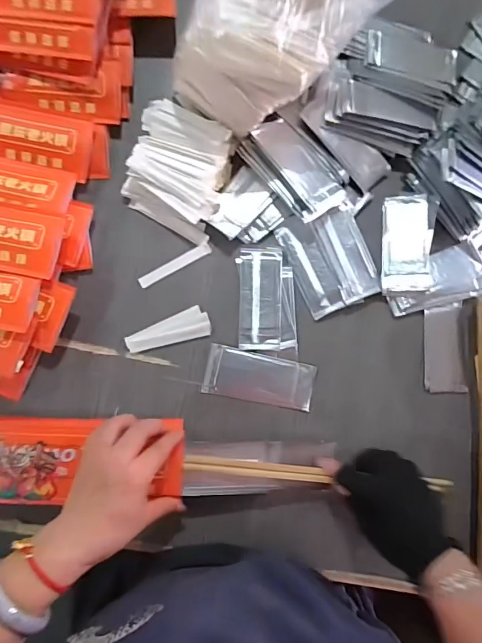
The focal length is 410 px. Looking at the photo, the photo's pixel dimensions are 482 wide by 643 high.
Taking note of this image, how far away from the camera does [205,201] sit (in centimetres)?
47.7

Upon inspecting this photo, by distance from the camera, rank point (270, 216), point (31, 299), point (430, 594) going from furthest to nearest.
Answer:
point (270, 216), point (31, 299), point (430, 594)

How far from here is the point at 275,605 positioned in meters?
0.271

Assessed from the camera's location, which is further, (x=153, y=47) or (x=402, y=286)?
(x=153, y=47)

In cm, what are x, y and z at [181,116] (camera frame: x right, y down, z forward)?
(-6.7, -23.4, 49.7)

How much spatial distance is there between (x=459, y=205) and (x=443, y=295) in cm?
11.0

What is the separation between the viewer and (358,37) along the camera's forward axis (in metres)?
0.530

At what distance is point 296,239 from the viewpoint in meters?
0.498

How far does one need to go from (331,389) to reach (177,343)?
18.7 centimetres

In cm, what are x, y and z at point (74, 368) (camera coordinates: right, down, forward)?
(-18.6, 5.4, 47.0)

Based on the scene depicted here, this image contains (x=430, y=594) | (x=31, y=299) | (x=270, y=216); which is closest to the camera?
(x=430, y=594)

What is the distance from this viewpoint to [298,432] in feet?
1.513

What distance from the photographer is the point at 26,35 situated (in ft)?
1.584

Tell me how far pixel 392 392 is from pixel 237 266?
0.779ft

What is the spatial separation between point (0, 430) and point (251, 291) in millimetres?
305

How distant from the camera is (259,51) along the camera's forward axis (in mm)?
409

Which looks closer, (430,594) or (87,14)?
(430,594)

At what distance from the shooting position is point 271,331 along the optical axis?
478mm

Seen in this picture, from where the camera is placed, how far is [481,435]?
1.460 ft

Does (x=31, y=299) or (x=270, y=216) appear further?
(x=270, y=216)

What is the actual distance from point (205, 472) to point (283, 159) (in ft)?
1.195

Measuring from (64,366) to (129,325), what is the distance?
85 millimetres

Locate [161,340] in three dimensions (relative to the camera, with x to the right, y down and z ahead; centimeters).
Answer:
(-9.0, 2.3, 47.5)
